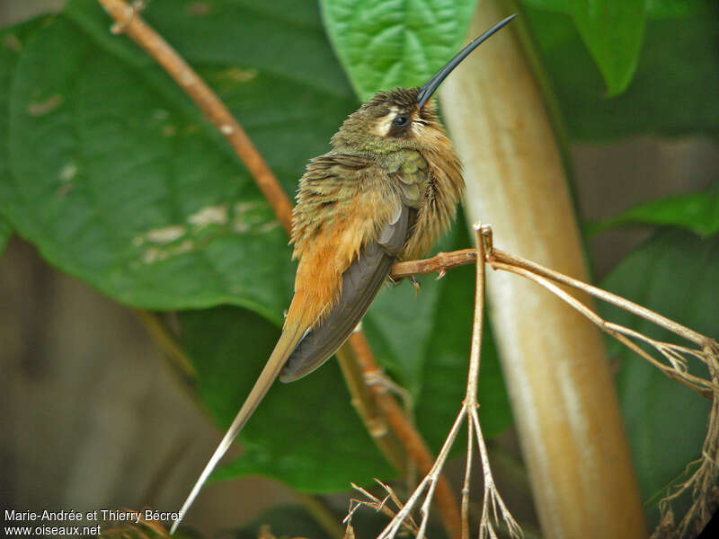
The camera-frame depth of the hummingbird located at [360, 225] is 251 millimetres.
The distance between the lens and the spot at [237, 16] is 364 millimetres.
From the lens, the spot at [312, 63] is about 342 millimetres away.
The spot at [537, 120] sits 310 millimetres from the camera.
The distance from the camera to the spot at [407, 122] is 265 millimetres.
